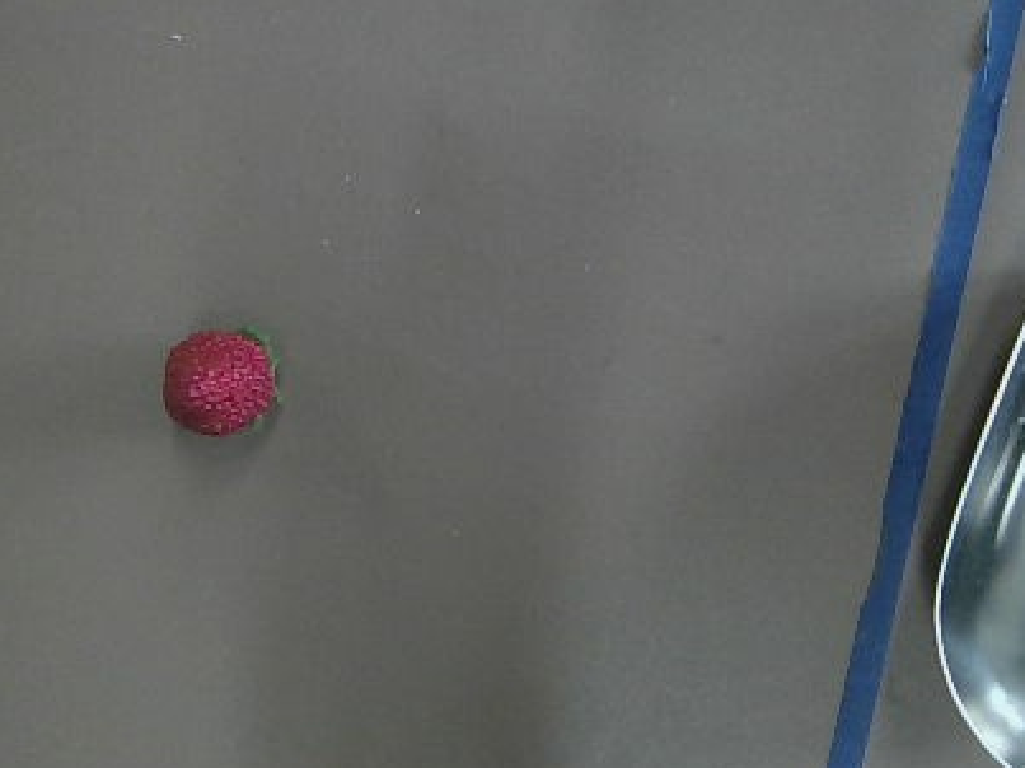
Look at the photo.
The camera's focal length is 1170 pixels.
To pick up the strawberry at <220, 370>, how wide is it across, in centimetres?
3.1 centimetres
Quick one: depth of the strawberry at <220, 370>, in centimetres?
33.3 centimetres
